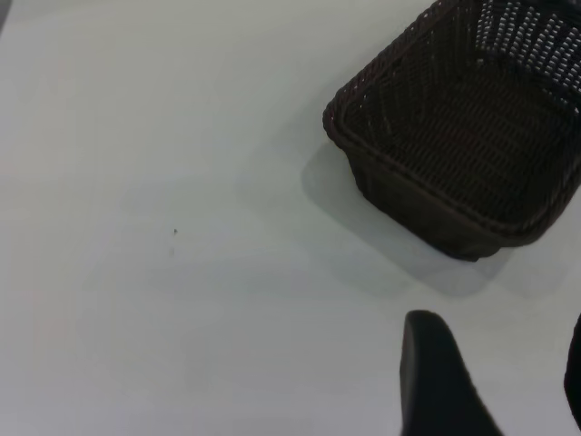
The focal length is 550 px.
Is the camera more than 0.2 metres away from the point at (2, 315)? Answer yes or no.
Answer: Yes.
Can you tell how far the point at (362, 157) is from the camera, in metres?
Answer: Around 0.440 metres.
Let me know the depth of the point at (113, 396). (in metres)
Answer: Around 0.429 metres.
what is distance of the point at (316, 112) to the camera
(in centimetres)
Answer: Around 58.8 centimetres.
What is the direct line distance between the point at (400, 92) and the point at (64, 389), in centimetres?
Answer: Around 39.2 centimetres.
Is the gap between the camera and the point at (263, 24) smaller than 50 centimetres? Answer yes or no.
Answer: No.
